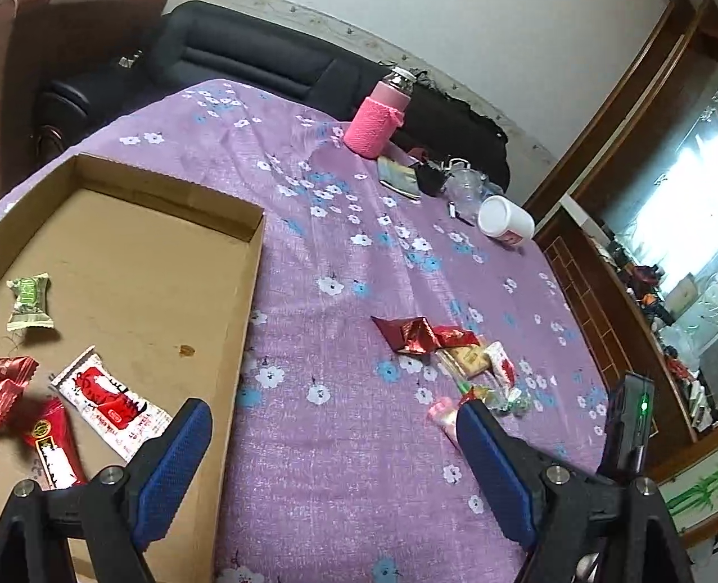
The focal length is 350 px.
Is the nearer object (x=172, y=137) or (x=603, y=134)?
(x=172, y=137)

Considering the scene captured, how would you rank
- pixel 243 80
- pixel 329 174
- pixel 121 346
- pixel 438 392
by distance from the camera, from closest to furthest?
pixel 121 346
pixel 438 392
pixel 329 174
pixel 243 80

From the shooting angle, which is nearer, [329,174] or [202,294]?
[202,294]

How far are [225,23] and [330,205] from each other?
54.42 inches

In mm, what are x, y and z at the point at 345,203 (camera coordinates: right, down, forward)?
(-18, -123, 471)

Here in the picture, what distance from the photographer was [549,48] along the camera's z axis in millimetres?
1289

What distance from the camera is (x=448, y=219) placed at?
0.627 m

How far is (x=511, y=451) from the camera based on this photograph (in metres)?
0.083

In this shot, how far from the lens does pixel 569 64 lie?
1.326m

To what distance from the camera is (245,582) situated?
0.442 feet

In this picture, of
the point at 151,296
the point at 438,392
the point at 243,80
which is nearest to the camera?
the point at 151,296

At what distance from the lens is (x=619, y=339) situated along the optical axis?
36.44 inches

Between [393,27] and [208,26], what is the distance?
0.866 meters

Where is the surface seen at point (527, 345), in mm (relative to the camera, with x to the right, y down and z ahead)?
(254, 78, 471)

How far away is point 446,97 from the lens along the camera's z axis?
1501mm

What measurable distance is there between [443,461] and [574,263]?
4.339 feet

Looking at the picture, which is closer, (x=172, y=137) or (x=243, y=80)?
(x=172, y=137)

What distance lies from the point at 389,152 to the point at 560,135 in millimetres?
1597

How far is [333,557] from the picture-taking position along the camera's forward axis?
0.558 ft

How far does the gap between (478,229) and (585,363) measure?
1.115ft

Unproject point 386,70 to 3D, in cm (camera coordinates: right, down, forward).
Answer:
(14.8, -105.0, 139.5)

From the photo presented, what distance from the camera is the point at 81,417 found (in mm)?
143

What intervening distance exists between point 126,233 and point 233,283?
109mm
